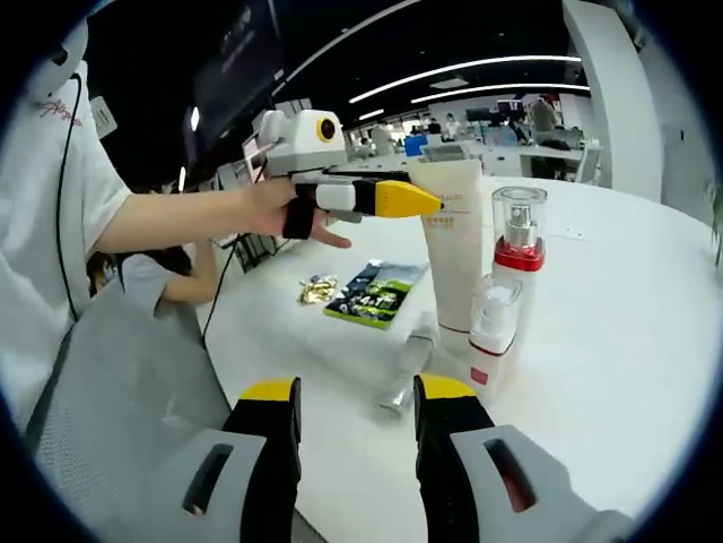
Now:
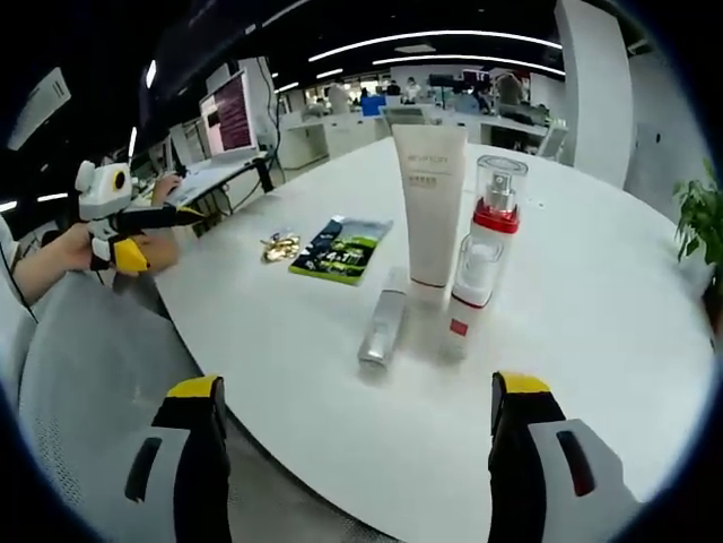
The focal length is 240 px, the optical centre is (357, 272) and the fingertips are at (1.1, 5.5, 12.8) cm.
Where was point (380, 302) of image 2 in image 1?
[405, 348]
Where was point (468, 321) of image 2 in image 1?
[487, 370]
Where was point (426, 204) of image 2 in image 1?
[446, 245]
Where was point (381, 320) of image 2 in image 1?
[403, 367]
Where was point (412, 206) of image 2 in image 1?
[434, 248]
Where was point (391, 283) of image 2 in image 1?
[420, 328]
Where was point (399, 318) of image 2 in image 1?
[422, 365]
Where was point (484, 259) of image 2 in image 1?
[499, 302]
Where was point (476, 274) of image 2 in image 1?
[492, 319]
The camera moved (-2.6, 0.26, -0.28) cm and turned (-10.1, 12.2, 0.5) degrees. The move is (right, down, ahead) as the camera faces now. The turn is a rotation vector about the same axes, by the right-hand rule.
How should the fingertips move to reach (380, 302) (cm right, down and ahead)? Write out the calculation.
Match in image 1: (405, 348)
Lens distortion: too large to triangulate
Depth by eye ≈ 24.3 cm
Right of the camera = (x - centre x) · depth / focal length = (380 - 357) · 24.3 / 240 = 2.3 cm
Down from the camera = (y - centre y) · depth / focal length = (302 - 272) · 24.3 / 240 = 3.0 cm
From the fingertips = (right, down, depth) - fingertips = (2.3, 3.0, 24.3) - (1.1, 5.5, 12.8) = (1.2, -2.5, 11.5) cm
Between the fingers? no
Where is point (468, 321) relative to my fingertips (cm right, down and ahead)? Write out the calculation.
Match in image 1: (487, 370)
Lens distortion: too large to triangulate
Depth by eye ≈ 16.4 cm
Right of the camera ≈ 8.4 cm
Down from the camera ≈ 3.7 cm
From the fingertips = (right, down, depth) - fingertips = (8.4, 3.7, 16.4) - (1.1, 5.5, 12.8) = (7.3, -1.8, 3.6) cm
Between the fingers? no
